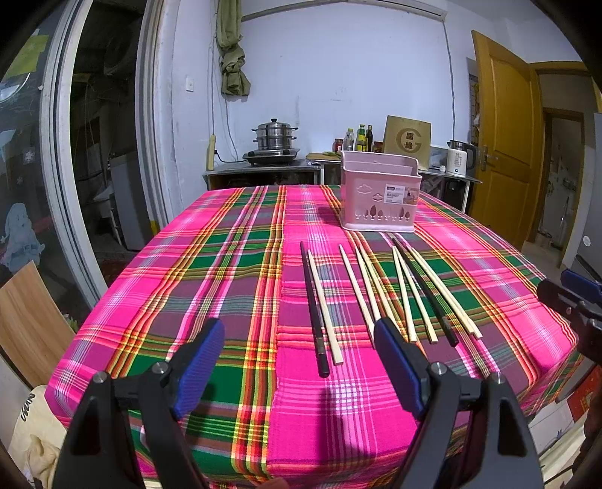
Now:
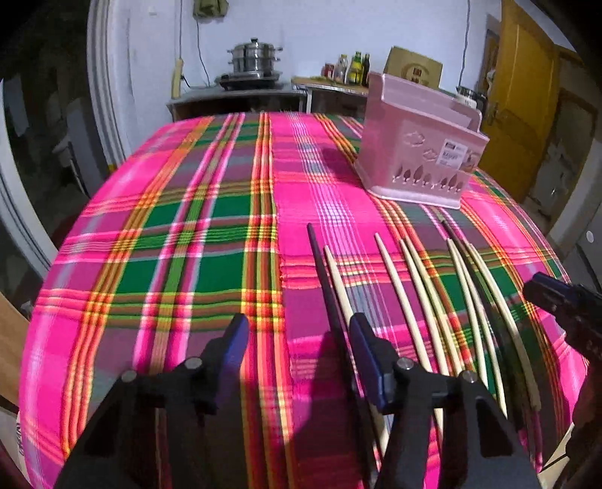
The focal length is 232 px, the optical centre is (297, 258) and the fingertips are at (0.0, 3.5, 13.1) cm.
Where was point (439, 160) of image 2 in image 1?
[385, 199]
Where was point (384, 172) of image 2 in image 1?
[349, 214]
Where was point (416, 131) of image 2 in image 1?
[365, 183]
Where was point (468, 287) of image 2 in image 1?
[401, 268]
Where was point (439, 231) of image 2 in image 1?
[387, 243]
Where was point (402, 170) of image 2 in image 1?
[362, 210]
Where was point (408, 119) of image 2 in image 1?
[358, 177]
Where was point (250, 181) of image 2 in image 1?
[270, 225]
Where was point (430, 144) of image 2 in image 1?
[376, 190]
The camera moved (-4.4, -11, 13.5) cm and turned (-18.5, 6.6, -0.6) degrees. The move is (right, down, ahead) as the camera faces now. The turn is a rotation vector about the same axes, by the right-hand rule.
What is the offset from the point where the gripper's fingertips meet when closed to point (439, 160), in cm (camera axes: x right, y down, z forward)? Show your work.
In image 1: (385, 199)
Lens distortion: too large to triangulate
Depth by eye ≈ 20.8 cm
Right of the camera ≈ 16.0 cm
Down from the camera ≈ -11.1 cm
From the fingertips = (right, down, depth) - fingertips = (16.0, -11.1, 20.8) - (0.0, 3.5, 13.1) = (16.0, -14.6, 7.7) cm
Is that point where the fingertips would close? no
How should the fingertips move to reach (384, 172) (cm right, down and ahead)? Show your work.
In image 1: (349, 214)
Lens distortion: too large to triangulate
Depth by eye ≈ 23.0 cm
Right of the camera ≈ 9.5 cm
Down from the camera ≈ -9.5 cm
From the fingertips = (right, down, depth) - fingertips = (9.5, -9.5, 23.0) - (0.0, 3.5, 13.1) = (9.5, -13.0, 9.9) cm
Is that point where the fingertips would close? no
